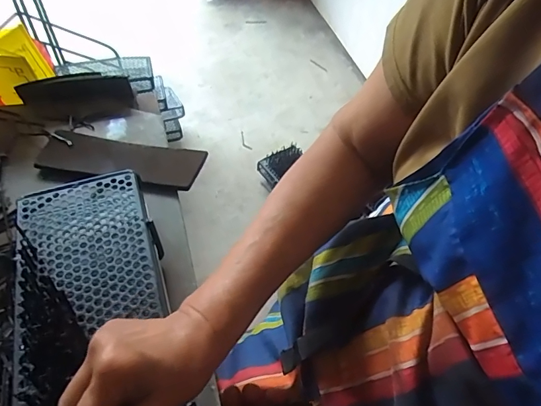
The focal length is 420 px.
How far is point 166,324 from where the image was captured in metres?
0.317

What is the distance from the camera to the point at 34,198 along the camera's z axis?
1.689 ft

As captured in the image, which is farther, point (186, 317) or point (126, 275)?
point (126, 275)

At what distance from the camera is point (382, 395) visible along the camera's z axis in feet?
1.086

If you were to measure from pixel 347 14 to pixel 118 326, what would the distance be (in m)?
1.609

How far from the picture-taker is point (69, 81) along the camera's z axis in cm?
74.8

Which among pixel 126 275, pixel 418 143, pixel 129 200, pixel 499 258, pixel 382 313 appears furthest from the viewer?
pixel 129 200

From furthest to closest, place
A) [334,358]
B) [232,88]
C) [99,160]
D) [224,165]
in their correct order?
[232,88], [224,165], [99,160], [334,358]

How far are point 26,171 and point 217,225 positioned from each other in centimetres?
61.5

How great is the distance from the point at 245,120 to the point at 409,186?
127.3 cm

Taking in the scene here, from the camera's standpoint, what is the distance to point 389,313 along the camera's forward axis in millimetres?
326

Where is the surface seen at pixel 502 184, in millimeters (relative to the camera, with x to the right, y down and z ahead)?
(120, -9, 216)

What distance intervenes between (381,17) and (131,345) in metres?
1.565

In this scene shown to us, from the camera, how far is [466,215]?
0.759 ft

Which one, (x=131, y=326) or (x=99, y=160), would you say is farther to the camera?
(x=99, y=160)

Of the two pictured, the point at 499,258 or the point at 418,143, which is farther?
the point at 418,143

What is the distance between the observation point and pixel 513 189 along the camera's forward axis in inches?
8.33

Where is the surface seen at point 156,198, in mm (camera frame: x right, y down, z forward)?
(-170, -6, 621)

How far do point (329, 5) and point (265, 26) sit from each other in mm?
392

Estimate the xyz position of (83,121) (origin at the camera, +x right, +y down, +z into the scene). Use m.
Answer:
(-0.328, -0.142, 0.729)

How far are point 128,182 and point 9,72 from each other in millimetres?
375

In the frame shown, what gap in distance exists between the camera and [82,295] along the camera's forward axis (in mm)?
437

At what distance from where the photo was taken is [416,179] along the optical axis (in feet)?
0.911
